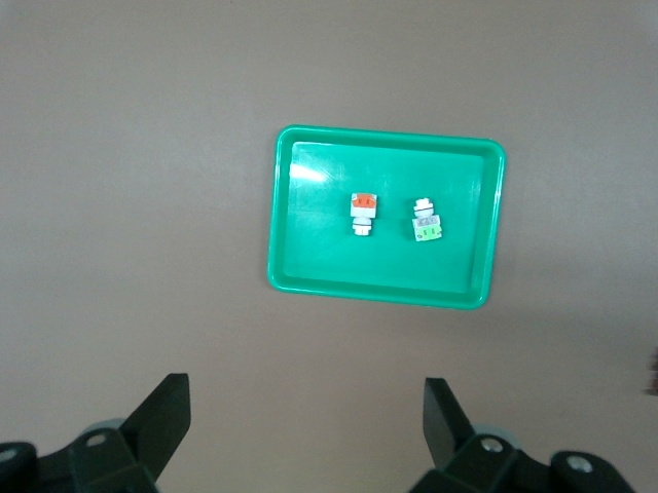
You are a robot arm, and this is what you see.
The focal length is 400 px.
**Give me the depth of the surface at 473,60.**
I'd say 582 mm.

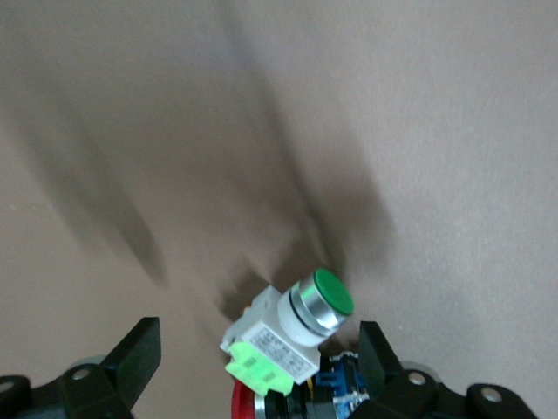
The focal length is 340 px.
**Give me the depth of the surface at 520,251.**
I'd say 147 mm.

